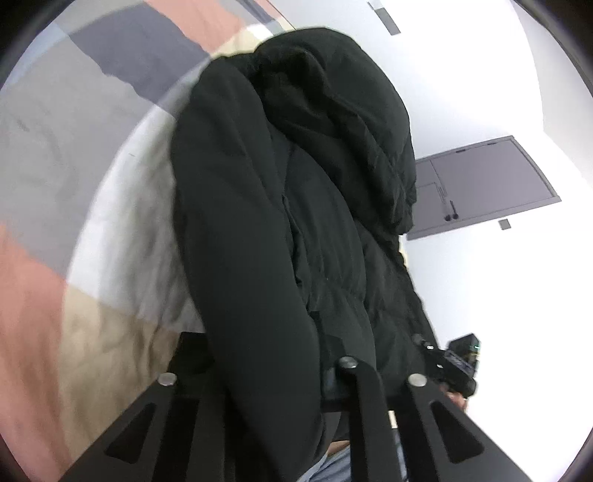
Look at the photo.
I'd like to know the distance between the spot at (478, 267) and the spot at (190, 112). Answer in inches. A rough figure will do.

61 in

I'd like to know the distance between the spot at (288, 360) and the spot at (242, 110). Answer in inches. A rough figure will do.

6 in

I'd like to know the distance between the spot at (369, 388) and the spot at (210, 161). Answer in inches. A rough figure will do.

5 in

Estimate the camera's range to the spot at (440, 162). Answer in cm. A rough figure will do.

163 cm

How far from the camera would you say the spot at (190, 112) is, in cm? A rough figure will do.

12 cm

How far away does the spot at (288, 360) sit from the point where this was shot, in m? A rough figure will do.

0.09 m

